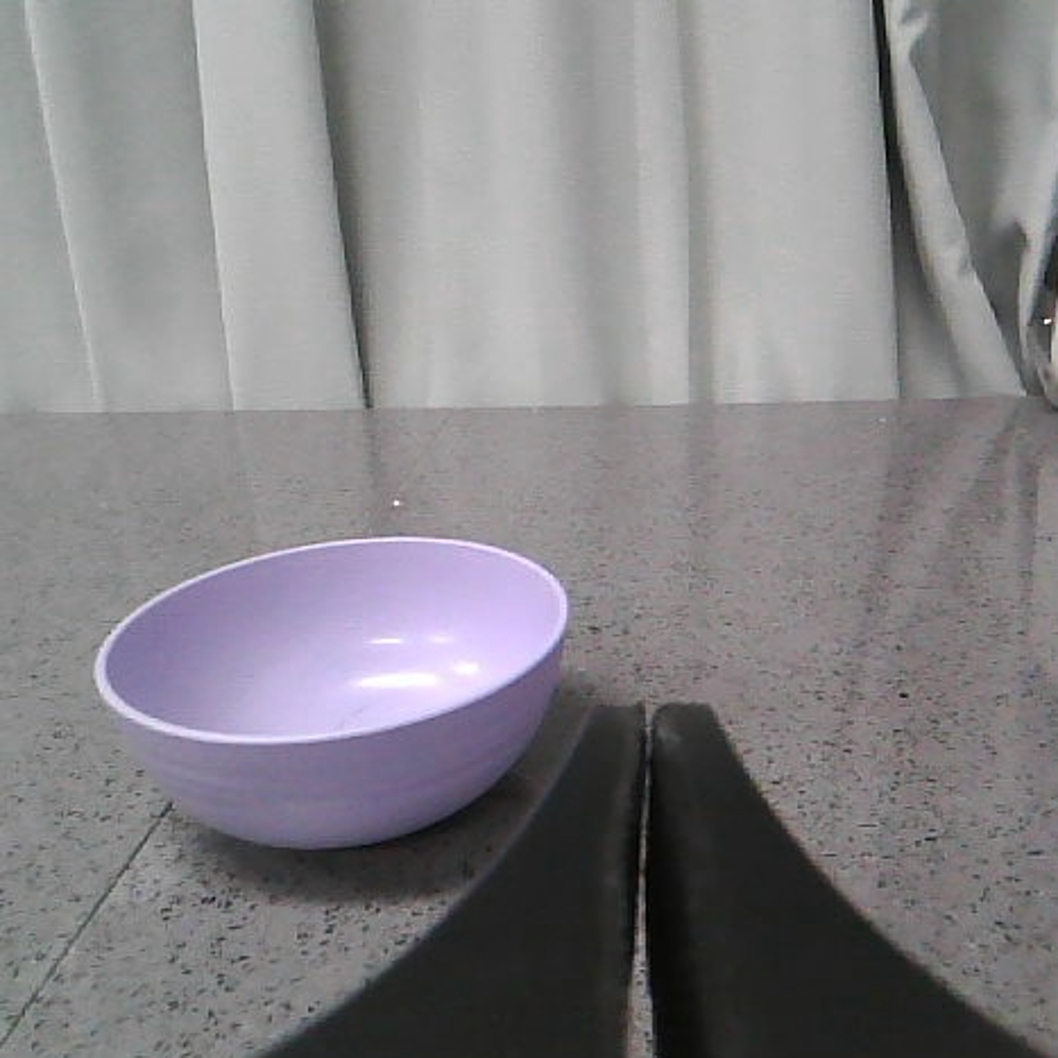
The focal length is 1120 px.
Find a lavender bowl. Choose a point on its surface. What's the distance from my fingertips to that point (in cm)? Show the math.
Where the fingertips would meet: at (651, 789), depth: about 12.0 cm
Lavender bowl: at (318, 696), depth: about 37.9 cm
Ahead = object depth - fingertip depth = 37.9 - 12.0 = 25.9 cm
Right of the fingertips: about -11.1 cm
Down from the fingertips: about 3.3 cm
Straight-line distance = sqrt(ahead^2 + right^2 + down^2) = sqrt(25.9^2 + (-11.1)^2 + 3.3^2) = 28.4 cm
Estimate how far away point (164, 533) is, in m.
0.579
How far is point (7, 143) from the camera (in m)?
0.767
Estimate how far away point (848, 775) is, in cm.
35.7
